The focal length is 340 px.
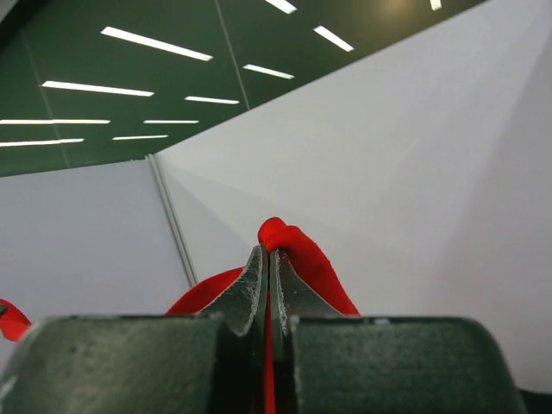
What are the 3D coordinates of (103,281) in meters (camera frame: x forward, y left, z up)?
(1.011, 0.518, -0.223)

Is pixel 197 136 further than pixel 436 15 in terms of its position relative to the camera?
Yes

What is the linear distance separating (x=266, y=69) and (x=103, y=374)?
1.25m

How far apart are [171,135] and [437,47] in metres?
1.09

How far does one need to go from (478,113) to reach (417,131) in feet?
0.42

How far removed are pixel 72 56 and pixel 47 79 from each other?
25.3 cm

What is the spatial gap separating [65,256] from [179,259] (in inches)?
16.11

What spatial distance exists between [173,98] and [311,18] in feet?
2.15

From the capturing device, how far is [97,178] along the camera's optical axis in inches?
42.28

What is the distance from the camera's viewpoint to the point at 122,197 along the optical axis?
112.9 cm

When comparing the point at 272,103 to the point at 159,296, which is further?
the point at 159,296

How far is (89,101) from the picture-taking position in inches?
64.34

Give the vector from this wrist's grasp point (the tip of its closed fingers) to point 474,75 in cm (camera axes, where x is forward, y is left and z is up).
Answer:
(55.8, -42.6, 30.1)

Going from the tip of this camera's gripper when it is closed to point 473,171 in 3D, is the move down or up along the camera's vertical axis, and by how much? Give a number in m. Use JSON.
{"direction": "up", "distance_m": 0.103}

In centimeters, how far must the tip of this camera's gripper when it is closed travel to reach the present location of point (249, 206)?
93.0

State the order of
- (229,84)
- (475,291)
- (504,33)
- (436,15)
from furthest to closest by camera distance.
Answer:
(229,84)
(436,15)
(475,291)
(504,33)

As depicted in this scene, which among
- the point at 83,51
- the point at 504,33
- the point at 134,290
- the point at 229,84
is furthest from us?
the point at 83,51

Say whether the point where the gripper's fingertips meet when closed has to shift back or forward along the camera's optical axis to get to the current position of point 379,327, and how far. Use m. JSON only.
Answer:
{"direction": "back", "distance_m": 0.115}

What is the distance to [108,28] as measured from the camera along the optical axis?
1.46 m

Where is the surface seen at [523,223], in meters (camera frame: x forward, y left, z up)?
(0.724, -0.542, -0.035)

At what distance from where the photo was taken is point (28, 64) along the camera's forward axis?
175.2cm

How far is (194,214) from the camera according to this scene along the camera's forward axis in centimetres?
120.3

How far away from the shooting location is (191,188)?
118.4cm

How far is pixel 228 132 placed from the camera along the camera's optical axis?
1.05 m

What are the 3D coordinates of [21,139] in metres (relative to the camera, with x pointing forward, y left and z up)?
(1.775, 1.344, 0.365)

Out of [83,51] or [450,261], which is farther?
[83,51]

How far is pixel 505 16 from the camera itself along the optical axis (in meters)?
0.66
